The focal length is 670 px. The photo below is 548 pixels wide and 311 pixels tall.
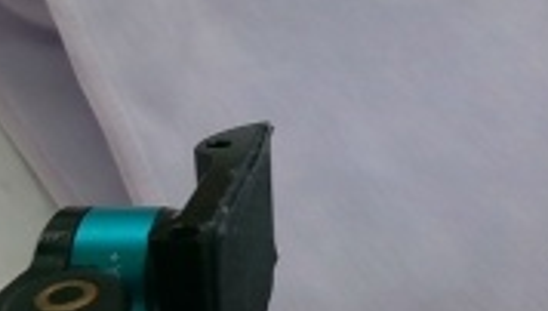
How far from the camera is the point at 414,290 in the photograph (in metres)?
0.167

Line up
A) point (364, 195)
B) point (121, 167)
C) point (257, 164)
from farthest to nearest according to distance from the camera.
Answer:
point (364, 195)
point (121, 167)
point (257, 164)

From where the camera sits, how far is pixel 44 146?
0.610 feet

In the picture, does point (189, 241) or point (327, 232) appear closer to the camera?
point (189, 241)

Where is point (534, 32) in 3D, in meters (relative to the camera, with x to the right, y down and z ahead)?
(0.103, -0.049, 0.253)

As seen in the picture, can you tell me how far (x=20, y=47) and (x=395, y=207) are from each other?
0.122m

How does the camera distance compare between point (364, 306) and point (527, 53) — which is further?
point (527, 53)

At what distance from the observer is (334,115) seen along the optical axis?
20.7cm

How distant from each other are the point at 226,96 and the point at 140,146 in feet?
0.138

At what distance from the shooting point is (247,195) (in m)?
0.087

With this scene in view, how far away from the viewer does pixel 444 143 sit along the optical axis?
206 millimetres

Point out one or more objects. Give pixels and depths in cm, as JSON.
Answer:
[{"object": "cloth", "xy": [444, 66], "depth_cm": 23.0}]

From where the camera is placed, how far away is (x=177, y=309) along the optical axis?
74 millimetres

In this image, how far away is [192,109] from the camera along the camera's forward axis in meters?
0.193

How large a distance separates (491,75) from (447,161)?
0.163 ft

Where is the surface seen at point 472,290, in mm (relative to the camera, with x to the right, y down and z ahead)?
(52, 35, 169)

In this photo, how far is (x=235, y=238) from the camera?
80 millimetres

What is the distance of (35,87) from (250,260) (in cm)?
13.4
